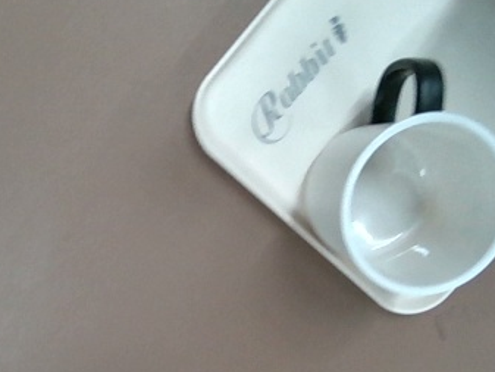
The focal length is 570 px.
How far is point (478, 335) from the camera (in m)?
0.41
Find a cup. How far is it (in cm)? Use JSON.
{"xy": [410, 197], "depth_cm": 38.2}
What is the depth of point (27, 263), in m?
0.38
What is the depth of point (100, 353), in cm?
39.5
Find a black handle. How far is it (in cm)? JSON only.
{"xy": [428, 72], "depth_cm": 29.6}
